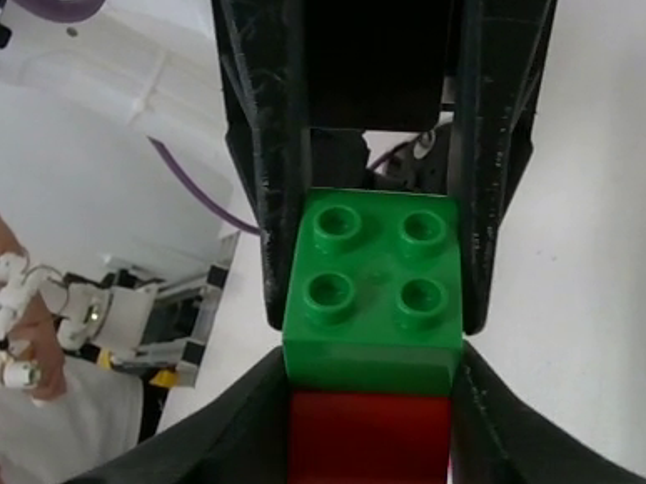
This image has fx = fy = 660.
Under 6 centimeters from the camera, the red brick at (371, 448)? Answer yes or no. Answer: no
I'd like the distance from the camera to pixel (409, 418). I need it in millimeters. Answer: 124 millimeters
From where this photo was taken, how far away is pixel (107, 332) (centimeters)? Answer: 117.6 centimeters
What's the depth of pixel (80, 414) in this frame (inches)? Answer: 44.9 inches
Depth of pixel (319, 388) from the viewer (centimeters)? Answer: 12.6 centimeters
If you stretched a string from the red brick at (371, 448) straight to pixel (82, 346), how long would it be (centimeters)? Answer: 116.8 centimeters
